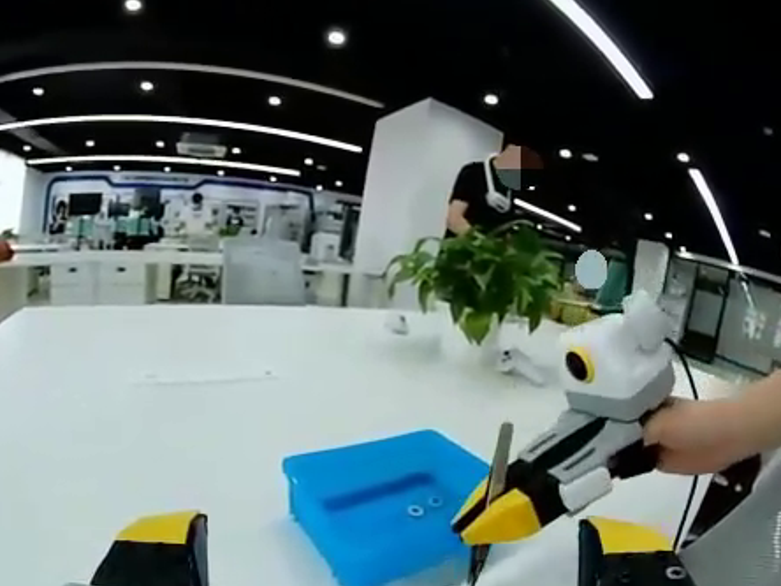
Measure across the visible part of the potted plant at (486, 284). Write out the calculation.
Physical span ≈ 32.2 cm
Opposite edges: (419, 297), (560, 271)
Span in pixels = √((560 − 419)² + (297 − 271)²) = 143 px
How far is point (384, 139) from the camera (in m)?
3.437
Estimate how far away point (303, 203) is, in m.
4.947
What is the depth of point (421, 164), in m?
2.970
